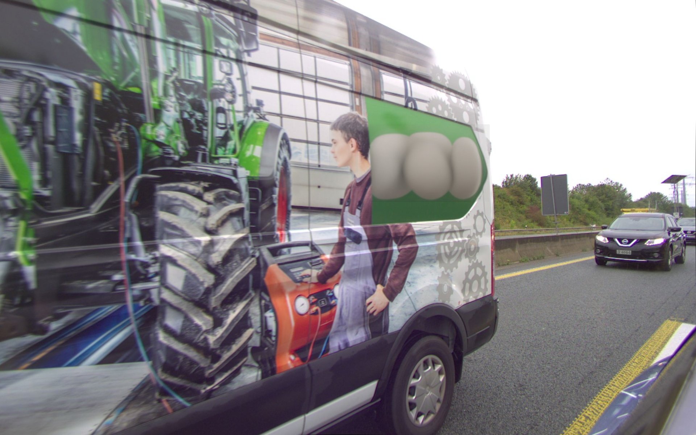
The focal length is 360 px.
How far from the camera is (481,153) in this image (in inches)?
115

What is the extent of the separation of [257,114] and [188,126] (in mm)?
397

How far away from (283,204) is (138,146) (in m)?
0.67

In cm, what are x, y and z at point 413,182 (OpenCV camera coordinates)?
(42, -18, 216)

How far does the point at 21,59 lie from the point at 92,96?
0.19 metres

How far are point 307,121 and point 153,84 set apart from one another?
23.6 inches

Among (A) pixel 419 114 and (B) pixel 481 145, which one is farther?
(B) pixel 481 145

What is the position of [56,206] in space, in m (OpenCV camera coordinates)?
(-0.83, -0.02, 1.04)

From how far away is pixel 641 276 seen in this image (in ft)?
29.7

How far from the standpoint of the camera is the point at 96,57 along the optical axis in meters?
1.22

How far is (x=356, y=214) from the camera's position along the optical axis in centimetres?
172

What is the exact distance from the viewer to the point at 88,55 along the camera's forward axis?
47.3 inches

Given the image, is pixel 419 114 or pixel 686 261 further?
pixel 686 261

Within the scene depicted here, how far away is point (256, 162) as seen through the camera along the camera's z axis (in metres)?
1.39

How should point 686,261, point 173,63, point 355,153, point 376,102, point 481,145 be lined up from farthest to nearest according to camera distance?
point 686,261 > point 481,145 > point 355,153 > point 376,102 > point 173,63

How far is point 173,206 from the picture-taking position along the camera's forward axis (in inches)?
52.5

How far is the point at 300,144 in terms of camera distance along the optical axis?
1780mm

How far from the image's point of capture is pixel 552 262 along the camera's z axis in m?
11.8

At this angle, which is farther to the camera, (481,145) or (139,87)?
(481,145)

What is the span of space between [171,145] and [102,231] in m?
0.36

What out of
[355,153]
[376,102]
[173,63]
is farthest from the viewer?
[355,153]

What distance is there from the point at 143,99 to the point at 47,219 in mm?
480

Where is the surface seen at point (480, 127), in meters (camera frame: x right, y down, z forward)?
(1.12, -0.68, 2.94)
